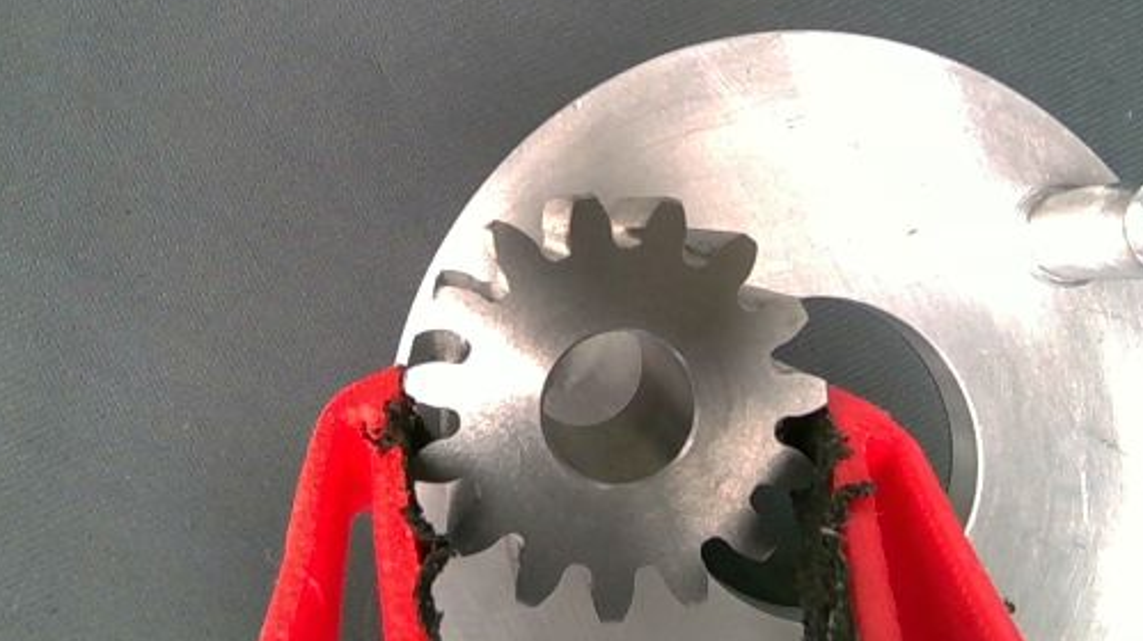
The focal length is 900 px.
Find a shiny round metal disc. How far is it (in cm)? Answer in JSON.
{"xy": [883, 172], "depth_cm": 13.4}
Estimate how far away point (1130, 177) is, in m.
0.150
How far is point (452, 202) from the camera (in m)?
0.141
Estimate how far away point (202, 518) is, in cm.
13.3
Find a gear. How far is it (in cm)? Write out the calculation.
Position in the image: (619, 493)
Opposite edges: (567, 199), (650, 563)
Size in pixels = sqrt((650 - 567)^2 + (563 - 199)^2) = 373 px
Actual size: about 3.6 cm
Distance = focal length * actual size / size in pixels = 900 * 3.6 / 373 = 8.7 cm
